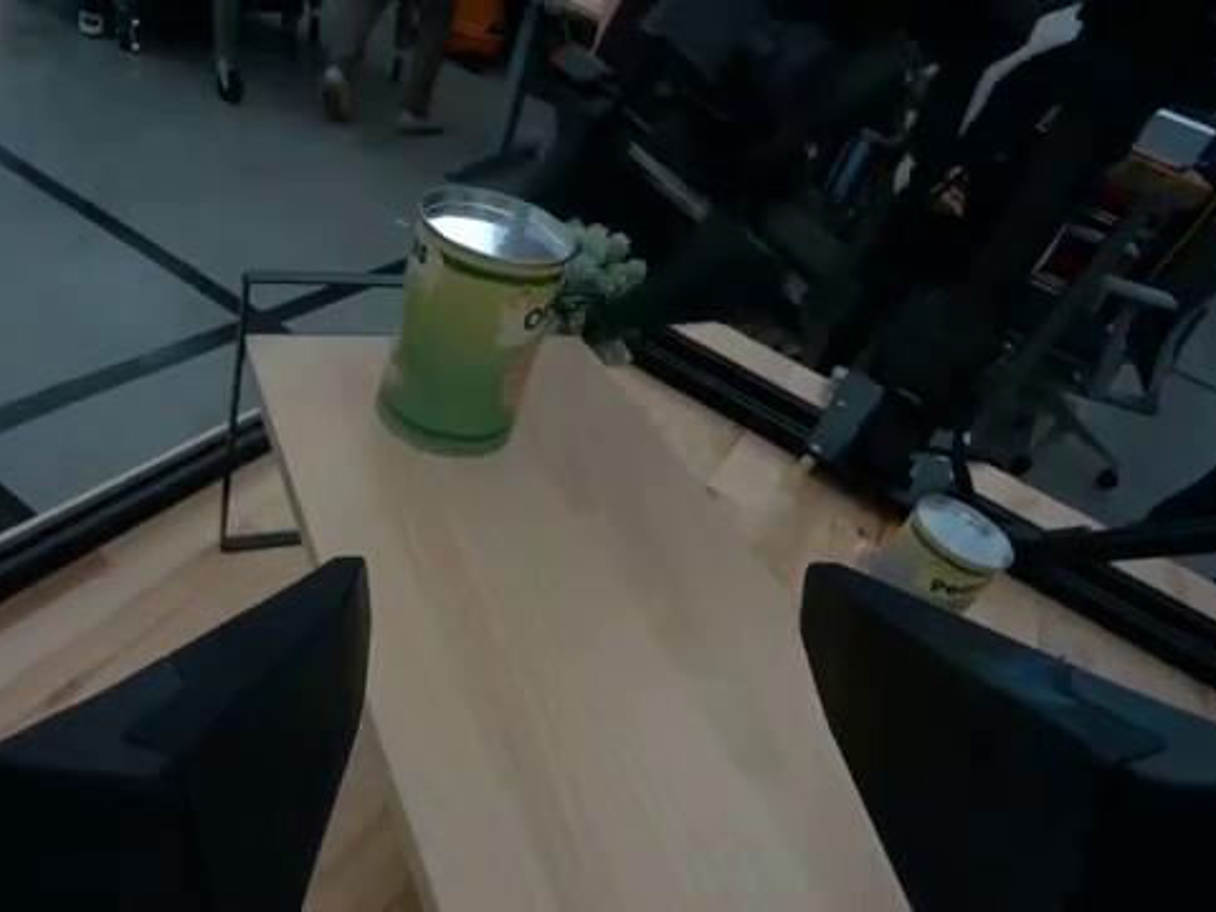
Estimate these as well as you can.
### Where in the image do you see the green can, and how far from the camera (in centimetres)? Write 'n/a' for anything that's not in the picture.
(469, 323), 32.9 centimetres

